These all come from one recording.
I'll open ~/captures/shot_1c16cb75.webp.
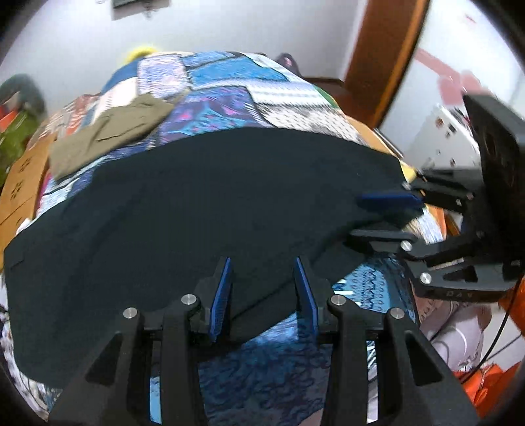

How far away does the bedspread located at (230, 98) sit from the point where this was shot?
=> 376 millimeters
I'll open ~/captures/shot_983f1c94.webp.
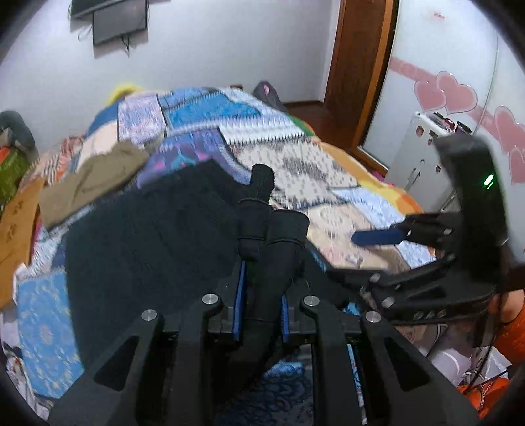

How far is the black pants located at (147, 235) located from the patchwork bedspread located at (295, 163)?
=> 318 millimeters
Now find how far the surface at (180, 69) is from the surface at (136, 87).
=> 373 millimeters
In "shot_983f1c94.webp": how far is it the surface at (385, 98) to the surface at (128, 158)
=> 1455 millimeters
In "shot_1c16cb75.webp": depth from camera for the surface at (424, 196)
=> 133 millimeters
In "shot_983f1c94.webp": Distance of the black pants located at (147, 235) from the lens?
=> 156 millimeters
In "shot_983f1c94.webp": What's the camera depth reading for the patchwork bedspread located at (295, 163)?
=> 400 millimeters
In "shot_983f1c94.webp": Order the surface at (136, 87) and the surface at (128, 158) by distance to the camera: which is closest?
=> The surface at (128, 158)
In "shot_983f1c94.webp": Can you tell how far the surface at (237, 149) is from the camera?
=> 422 millimeters
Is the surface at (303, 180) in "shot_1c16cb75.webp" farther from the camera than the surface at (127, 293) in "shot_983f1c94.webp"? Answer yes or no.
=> Yes
